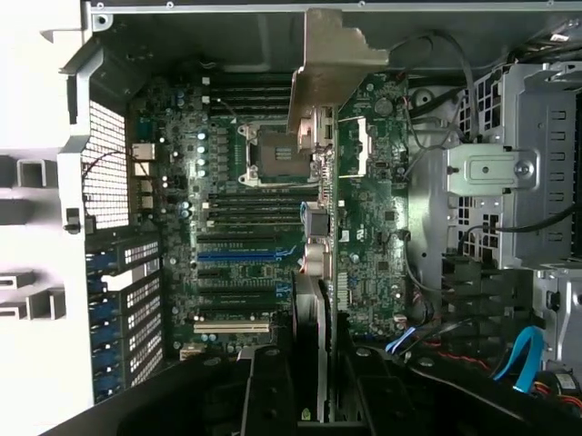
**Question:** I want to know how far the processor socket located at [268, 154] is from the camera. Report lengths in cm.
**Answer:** 40.6

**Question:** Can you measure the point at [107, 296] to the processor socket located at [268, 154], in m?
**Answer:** 0.218

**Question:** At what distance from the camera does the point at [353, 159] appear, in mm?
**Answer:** 410

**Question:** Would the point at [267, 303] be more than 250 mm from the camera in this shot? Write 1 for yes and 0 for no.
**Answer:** 1

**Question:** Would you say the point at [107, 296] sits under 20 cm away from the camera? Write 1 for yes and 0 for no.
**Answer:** 0

